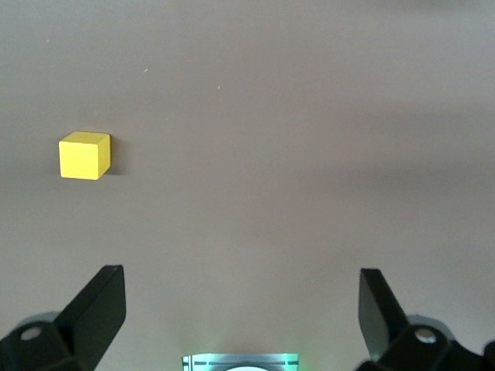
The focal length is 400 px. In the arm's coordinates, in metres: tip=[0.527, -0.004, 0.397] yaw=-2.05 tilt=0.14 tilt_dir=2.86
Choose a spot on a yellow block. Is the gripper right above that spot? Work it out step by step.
Yellow block: at (85, 152)
Spot straight below the gripper: (253, 104)
Error right in the image ≈ -0.217 m
Error up in the image ≈ -0.049 m
Image right, in the arm's axes = (cos(yaw), sin(yaw)) = (cos(-2.05), sin(-2.05)) = (-0.461, -0.887)
Image up, in the arm's axes = (-sin(yaw), cos(yaw)) = (0.887, -0.461)
Move = error right · image right + error up · image up = -0.217 · (-0.461, -0.887) + (-0.049) · (0.887, -0.461) = (0.057, 0.215) m
Goal = tip + move = (0.527, -0.004) + (0.057, 0.215) = (0.584, 0.211) m
Distance to move = √(0.057² + 0.215²) = 0.222 m
Lined up (within 0.02 m)? 0.222 ≥ 0.02, so no
